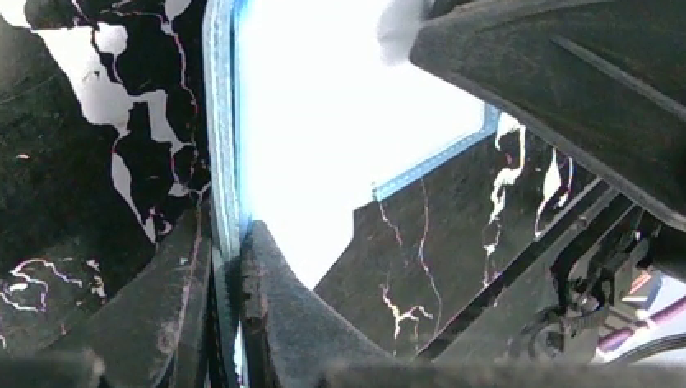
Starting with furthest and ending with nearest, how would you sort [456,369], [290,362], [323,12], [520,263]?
[520,263]
[323,12]
[290,362]
[456,369]

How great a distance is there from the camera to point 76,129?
5.79 inches

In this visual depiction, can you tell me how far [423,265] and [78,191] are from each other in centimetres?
15.6

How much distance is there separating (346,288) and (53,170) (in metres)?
0.124

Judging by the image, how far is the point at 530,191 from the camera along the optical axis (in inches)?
12.63

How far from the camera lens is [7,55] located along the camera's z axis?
13.0 cm

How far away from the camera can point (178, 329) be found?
0.285 feet

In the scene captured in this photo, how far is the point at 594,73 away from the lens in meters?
0.173

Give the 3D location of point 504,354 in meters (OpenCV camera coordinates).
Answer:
(0.077, 0.078, 0.372)

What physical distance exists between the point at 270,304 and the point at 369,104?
4.87 inches

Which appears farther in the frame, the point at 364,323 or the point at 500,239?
the point at 500,239

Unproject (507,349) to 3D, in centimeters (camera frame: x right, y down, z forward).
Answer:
(7.9, 7.6, 37.2)

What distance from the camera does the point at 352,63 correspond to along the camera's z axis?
199 millimetres

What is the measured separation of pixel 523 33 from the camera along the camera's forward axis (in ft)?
0.570

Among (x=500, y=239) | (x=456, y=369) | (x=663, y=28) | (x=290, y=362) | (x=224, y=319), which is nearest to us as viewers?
(x=456, y=369)

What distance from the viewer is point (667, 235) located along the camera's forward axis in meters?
0.419

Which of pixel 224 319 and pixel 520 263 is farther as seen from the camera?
pixel 520 263

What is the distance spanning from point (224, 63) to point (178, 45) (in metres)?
0.037

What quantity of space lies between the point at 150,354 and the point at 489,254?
250 mm

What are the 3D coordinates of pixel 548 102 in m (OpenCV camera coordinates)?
(0.049, -0.023, 0.182)

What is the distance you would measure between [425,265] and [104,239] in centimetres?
14.5

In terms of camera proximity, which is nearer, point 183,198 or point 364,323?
point 183,198

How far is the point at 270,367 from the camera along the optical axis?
75mm
